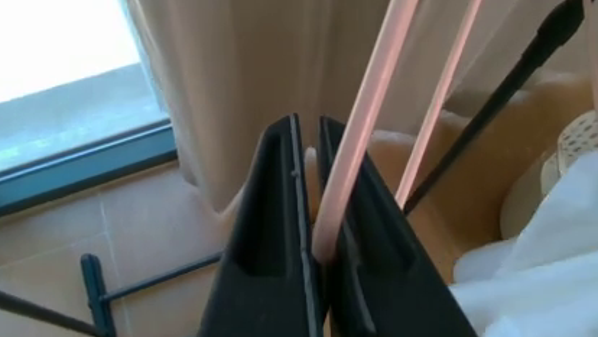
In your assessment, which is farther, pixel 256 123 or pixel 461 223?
pixel 461 223

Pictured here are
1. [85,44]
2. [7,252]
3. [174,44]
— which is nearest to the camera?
[174,44]

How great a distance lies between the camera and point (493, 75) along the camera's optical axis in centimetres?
114.4

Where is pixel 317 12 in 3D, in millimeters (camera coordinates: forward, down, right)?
(747, -249, 27)

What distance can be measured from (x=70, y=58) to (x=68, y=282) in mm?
543

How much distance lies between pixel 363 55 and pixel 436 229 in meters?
0.584

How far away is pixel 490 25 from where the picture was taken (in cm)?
90.3

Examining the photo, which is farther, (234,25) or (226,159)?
(226,159)

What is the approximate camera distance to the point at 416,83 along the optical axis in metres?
1.051

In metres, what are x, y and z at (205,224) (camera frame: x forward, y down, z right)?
(1.221, 0.146, -0.245)

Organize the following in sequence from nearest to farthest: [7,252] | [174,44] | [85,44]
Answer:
[174,44], [85,44], [7,252]

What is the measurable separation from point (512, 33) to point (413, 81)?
21.4 centimetres

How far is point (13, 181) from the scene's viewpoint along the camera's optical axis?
1176mm

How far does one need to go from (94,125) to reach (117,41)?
30.2cm

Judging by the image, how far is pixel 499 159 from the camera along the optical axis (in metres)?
1.354

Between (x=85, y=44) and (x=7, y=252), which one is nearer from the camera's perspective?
(x=85, y=44)

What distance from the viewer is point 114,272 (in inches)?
45.27

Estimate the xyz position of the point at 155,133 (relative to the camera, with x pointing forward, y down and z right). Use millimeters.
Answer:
(1254, -95, -392)

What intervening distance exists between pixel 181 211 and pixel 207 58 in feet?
2.022

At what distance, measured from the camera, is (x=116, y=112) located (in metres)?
1.207

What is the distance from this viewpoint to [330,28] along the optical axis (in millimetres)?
841

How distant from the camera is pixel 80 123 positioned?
1.190 m

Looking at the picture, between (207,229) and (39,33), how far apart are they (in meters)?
0.600
